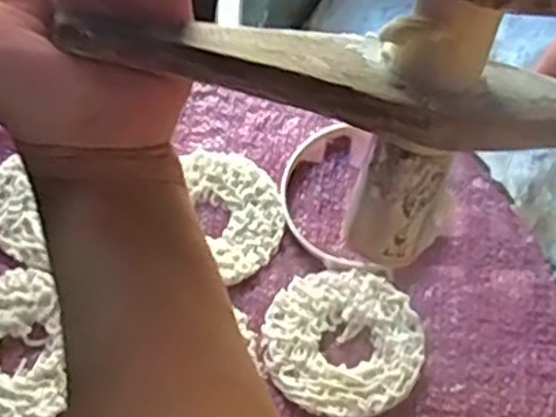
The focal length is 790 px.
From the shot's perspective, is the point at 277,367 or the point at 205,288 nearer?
the point at 205,288

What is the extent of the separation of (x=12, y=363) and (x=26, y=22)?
197 mm

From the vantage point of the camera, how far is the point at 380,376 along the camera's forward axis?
39.0 cm

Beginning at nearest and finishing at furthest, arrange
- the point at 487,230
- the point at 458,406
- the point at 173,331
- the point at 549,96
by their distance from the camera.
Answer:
1. the point at 173,331
2. the point at 549,96
3. the point at 458,406
4. the point at 487,230

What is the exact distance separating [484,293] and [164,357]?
21.4cm

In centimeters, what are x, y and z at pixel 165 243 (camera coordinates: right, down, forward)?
(-4.0, 1.2, 28.0)

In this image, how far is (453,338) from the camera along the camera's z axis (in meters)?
0.40

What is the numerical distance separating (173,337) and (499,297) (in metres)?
0.21

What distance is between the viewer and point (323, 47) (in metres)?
0.30

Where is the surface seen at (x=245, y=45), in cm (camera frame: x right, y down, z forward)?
(-1.2, -5.8, 28.3)

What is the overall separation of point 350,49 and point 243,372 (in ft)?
0.42

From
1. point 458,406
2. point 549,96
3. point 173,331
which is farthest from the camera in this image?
point 458,406

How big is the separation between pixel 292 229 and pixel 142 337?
182mm

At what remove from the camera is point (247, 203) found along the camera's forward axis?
43.7 centimetres

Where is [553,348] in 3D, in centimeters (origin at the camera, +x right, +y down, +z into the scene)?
(13.9, 7.0, 39.6)

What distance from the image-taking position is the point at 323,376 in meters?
0.39

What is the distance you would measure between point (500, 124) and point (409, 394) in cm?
16.8

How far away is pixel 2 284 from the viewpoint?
0.41 metres

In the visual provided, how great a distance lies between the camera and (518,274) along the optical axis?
41.5 cm

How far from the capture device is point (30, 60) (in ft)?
0.87

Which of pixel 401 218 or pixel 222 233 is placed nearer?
pixel 401 218

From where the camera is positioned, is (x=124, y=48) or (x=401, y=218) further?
(x=401, y=218)

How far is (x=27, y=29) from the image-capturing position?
0.881 ft
